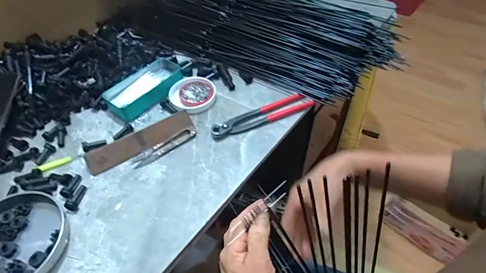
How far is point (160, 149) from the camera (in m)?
0.492
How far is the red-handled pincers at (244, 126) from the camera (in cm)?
53.3
